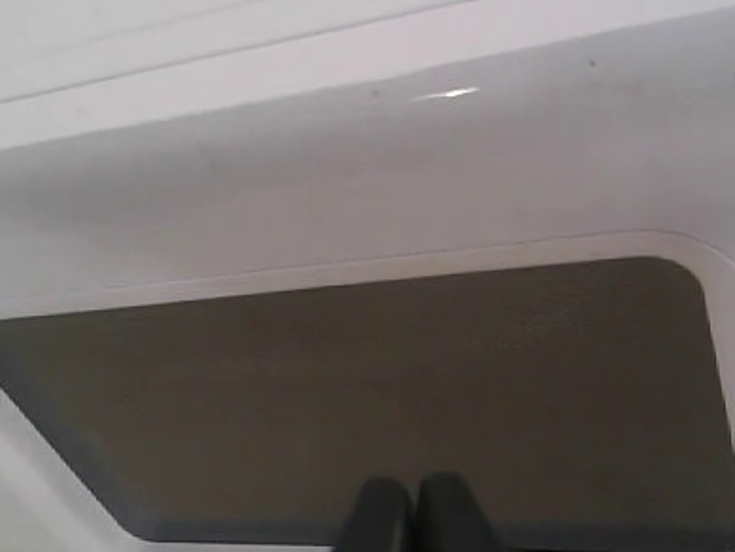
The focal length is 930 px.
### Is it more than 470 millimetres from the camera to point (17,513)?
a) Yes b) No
b

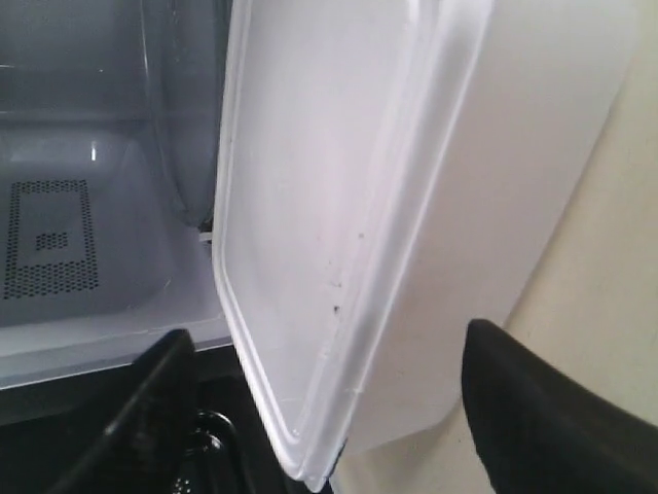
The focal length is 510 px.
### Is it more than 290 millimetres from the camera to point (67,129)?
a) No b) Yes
b

